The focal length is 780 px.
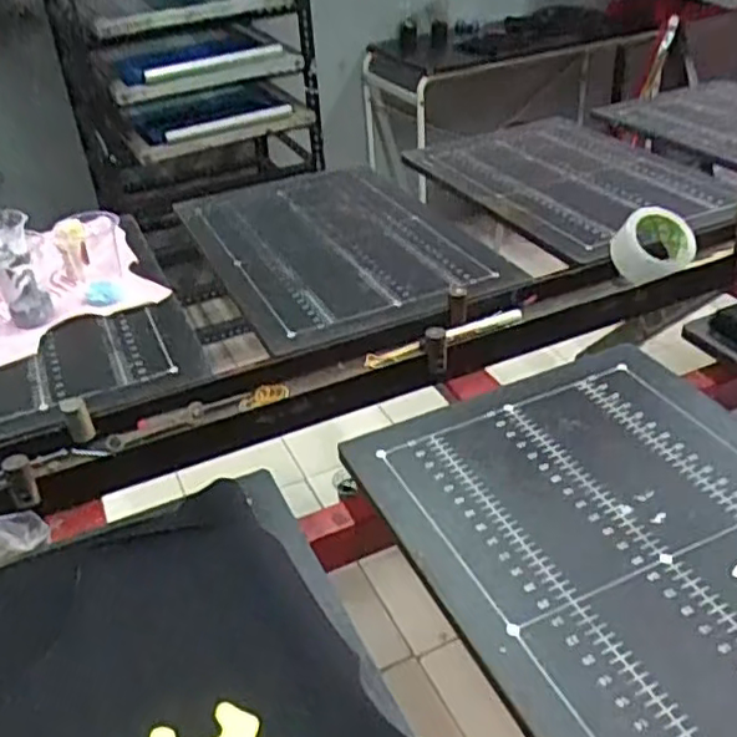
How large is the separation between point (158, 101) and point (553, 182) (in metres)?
1.306

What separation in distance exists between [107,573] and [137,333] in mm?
504

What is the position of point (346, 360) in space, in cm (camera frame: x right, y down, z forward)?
(-2.8, -1.0, 100.5)

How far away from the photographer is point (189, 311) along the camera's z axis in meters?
2.733

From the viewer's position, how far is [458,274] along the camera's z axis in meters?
1.213

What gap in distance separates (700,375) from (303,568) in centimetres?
59.7

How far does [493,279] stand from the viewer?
3.766 ft

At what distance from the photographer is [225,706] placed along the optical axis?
0.563 m

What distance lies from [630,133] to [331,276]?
98.5 centimetres

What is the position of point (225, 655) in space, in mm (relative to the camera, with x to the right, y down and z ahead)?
(-111, 223, 603)

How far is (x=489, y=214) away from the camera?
1.399 meters

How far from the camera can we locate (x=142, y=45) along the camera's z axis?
2.112 m

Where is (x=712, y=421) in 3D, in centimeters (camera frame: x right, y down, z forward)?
(38.3, 5.9, 86.5)

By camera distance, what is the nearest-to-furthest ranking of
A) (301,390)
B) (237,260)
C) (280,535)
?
(280,535) < (301,390) < (237,260)

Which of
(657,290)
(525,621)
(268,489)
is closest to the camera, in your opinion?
(525,621)

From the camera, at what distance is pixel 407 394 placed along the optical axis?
3.241ft

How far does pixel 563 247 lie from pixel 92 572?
952mm

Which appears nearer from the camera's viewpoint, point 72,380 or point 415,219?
point 72,380

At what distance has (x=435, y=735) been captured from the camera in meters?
1.604

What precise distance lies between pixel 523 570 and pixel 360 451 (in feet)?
0.762

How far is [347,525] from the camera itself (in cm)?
83.8

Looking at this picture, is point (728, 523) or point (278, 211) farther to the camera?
point (278, 211)

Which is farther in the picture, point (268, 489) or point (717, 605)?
point (268, 489)
